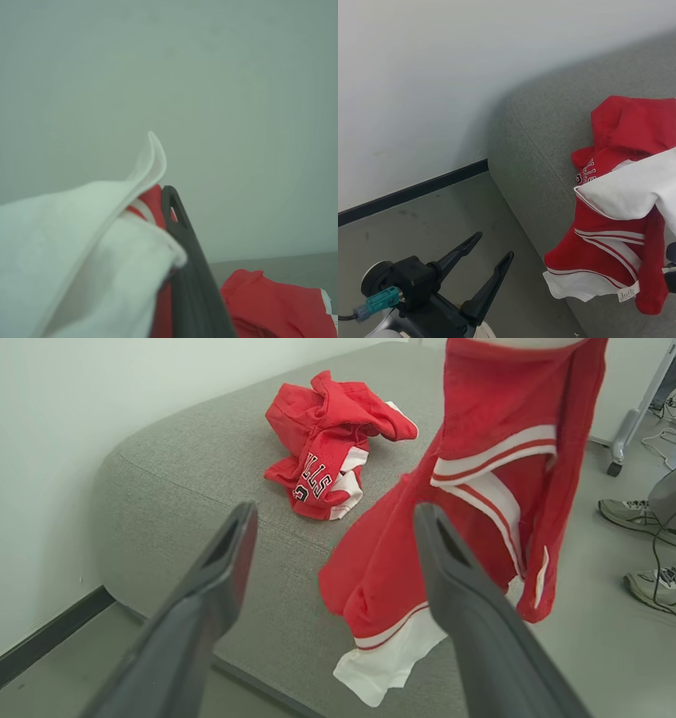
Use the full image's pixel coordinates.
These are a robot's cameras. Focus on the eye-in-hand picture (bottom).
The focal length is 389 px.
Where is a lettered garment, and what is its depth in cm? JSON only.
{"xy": [322, 444], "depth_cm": 40.0}
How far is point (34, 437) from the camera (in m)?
0.455
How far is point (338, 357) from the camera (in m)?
0.942
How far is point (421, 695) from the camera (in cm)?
39.3
